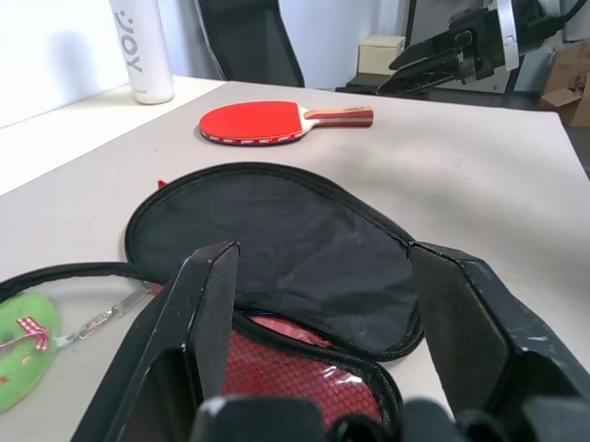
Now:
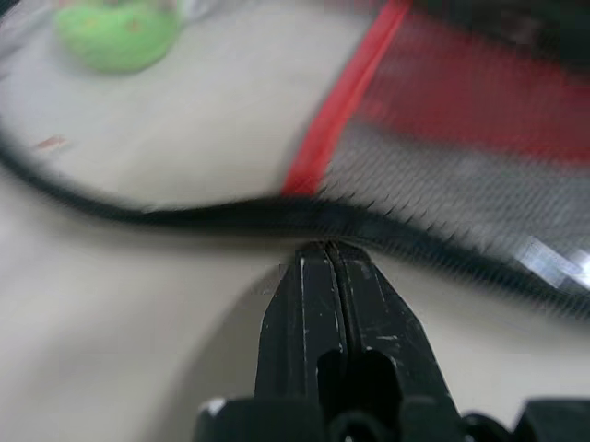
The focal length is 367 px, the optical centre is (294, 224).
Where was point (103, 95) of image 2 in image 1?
out of view
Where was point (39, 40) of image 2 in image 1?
out of view
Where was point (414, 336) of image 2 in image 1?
on the gripper
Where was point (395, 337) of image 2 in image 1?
on the gripper
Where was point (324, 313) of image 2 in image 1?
on the gripper
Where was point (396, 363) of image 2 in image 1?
on the gripper
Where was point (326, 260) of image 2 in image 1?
on the gripper
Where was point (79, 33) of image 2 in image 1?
out of view
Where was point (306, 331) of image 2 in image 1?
on the gripper
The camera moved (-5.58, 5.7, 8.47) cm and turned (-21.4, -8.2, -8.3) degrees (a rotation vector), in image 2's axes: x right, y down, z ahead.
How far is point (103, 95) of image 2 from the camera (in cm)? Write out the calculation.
Match in image 1: out of view, so can't triangulate
Depth ≈ 14.1 cm
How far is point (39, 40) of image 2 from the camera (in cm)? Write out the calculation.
Match in image 1: out of view, so can't triangulate
Depth ≈ 15.8 cm
